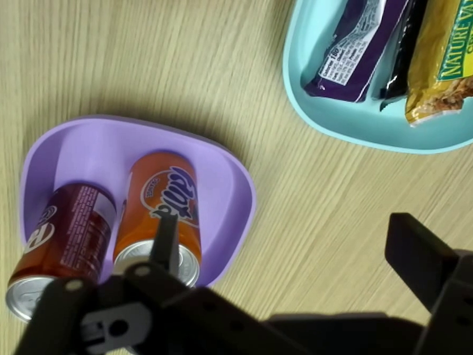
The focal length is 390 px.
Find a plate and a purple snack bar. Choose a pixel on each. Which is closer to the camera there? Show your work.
Plate: pixel (87, 152), depth ≈ 31.5 cm
Purple snack bar: pixel (370, 17), depth ≈ 24.5 cm
Depths: 24.5 < 31.5
Closer to the camera: purple snack bar
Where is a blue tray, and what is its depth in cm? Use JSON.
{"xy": [349, 121], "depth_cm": 29.1}
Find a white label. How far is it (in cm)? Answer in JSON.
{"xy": [344, 56], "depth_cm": 25.9}
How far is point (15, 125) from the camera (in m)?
0.303
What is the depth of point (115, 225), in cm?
34.8
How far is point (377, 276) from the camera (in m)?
0.424
